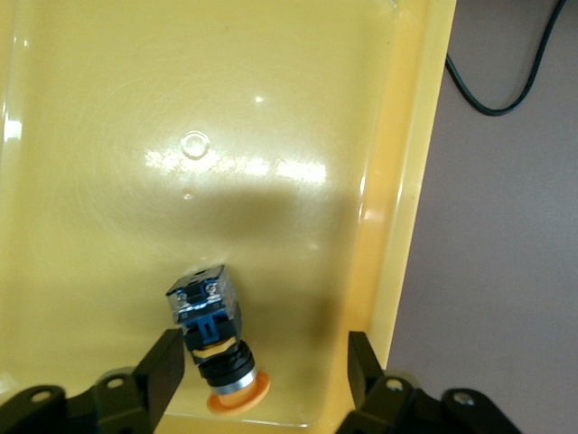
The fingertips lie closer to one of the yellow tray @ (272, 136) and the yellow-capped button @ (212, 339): the yellow-capped button.
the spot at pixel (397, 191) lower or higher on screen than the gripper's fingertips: Higher.
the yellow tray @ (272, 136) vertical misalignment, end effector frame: 104 mm up.
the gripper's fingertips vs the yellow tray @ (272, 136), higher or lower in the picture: Lower.
